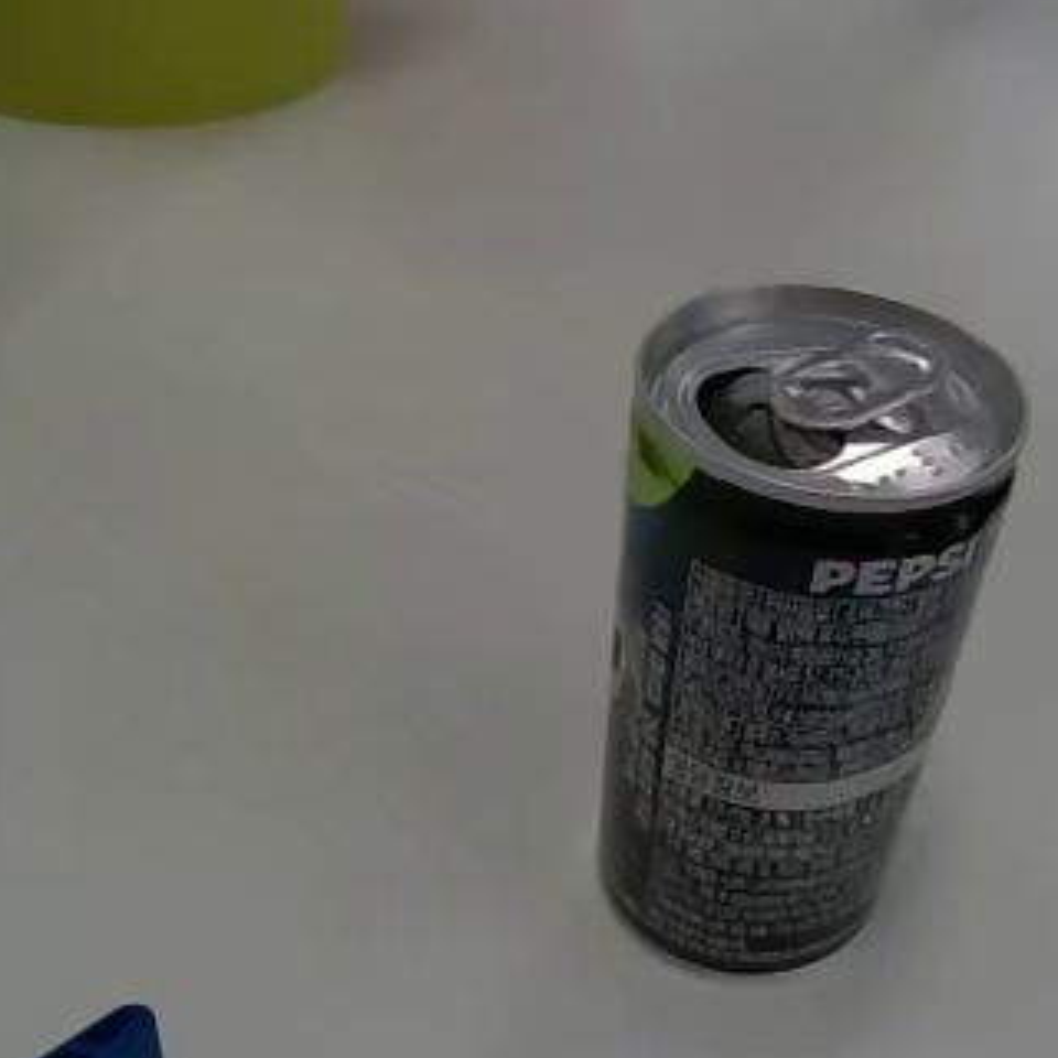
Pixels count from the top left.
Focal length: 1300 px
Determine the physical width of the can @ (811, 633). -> 4.9 centimetres.
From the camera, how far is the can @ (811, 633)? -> 16.6 centimetres.
